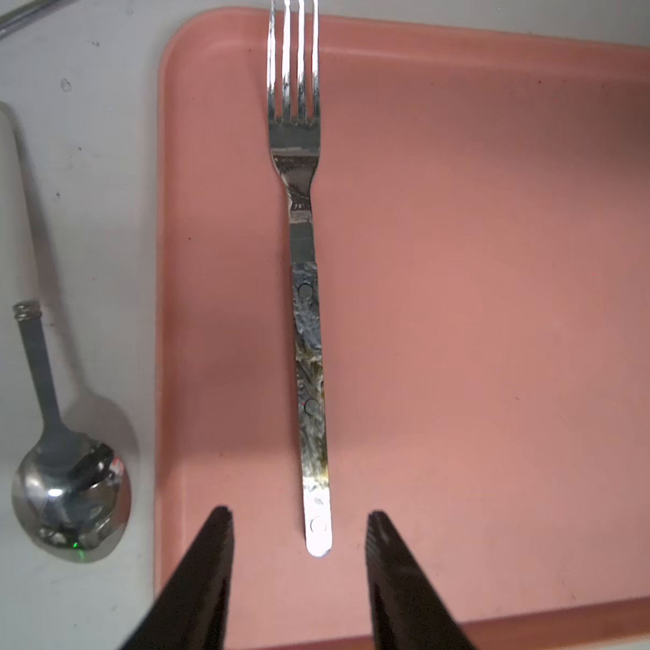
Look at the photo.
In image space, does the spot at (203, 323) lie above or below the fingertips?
above
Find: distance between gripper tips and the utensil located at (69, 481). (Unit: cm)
10.1
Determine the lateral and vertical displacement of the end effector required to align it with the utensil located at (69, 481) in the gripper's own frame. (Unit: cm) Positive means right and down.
-9.0, 2.8
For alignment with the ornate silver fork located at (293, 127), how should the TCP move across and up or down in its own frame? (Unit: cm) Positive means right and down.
-0.4, -8.5
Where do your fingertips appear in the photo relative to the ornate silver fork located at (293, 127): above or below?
below
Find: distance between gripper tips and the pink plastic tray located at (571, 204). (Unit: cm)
19.9
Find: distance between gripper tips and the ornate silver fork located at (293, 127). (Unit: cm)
15.3
